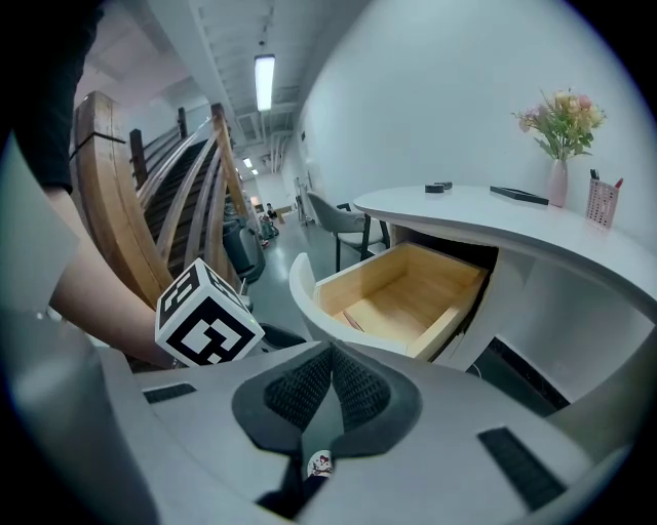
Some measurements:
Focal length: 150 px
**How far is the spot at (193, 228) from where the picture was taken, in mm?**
764

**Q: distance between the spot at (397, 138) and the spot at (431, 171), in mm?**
327

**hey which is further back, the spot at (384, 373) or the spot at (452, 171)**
spot at (452, 171)

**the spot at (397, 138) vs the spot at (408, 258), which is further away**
spot at (397, 138)

